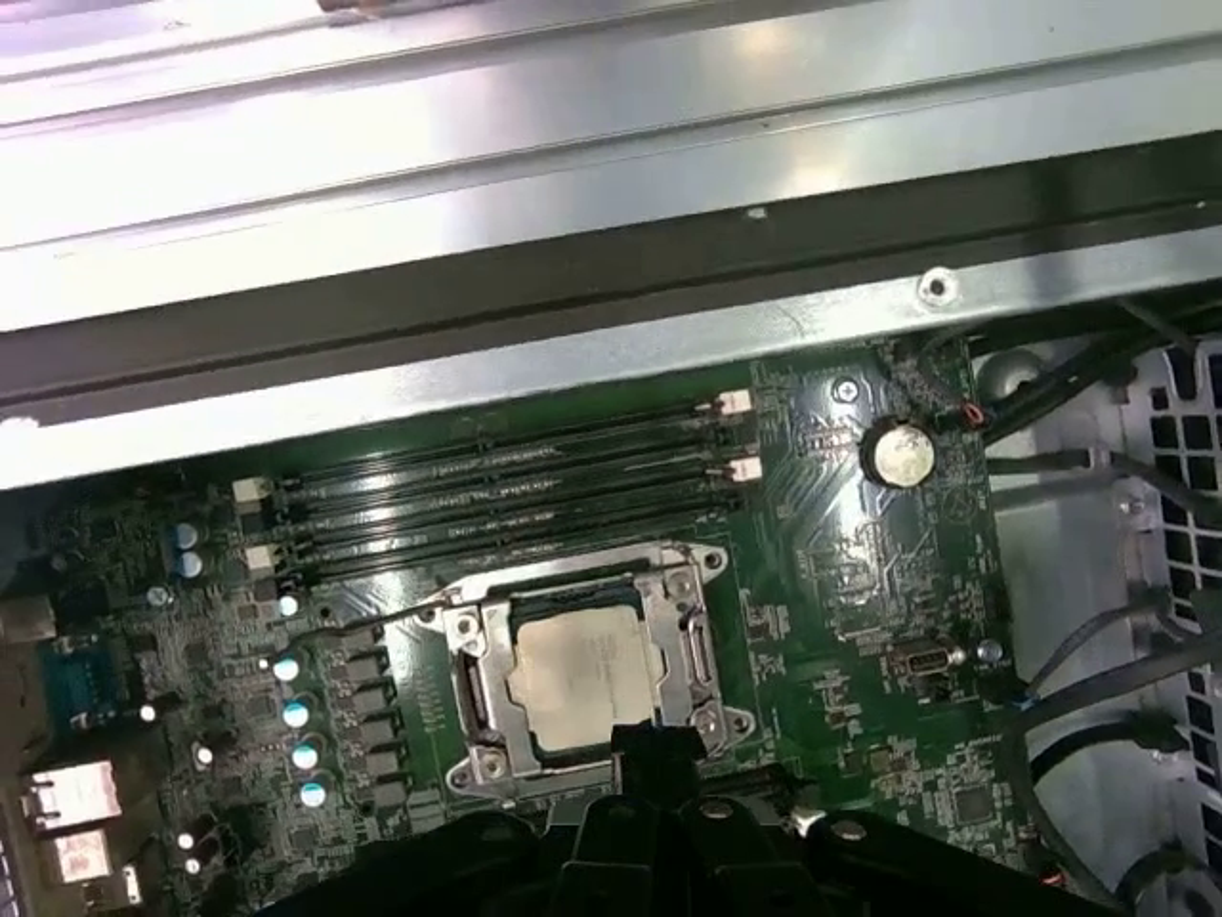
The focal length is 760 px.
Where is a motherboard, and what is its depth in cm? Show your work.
Position in the image: (319, 648)
Endpoints: (43, 669), (1005, 600)
Apparent size = sqrt((1005 - 43)^2 + (669 - 600)^2) = 964 px
Real size ≈ 31.0 cm
Depth = focal length * real size / apparent size = 760 * 31.0 / 964 = 24.4 cm
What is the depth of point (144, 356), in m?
0.092
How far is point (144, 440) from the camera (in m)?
0.093
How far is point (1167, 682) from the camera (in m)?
0.274
